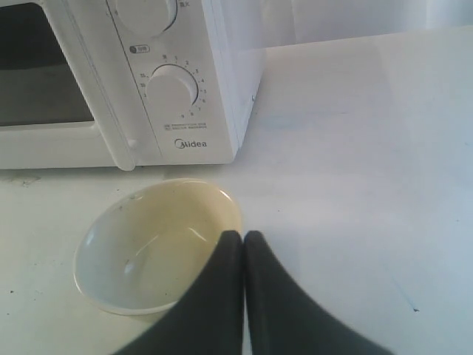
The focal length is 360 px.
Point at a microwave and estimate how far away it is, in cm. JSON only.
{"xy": [126, 84], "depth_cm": 35.6}
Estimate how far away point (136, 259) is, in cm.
32.5
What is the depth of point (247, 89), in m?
0.479
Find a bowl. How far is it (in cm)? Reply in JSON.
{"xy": [145, 251], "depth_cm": 33.3}
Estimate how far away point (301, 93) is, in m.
0.546
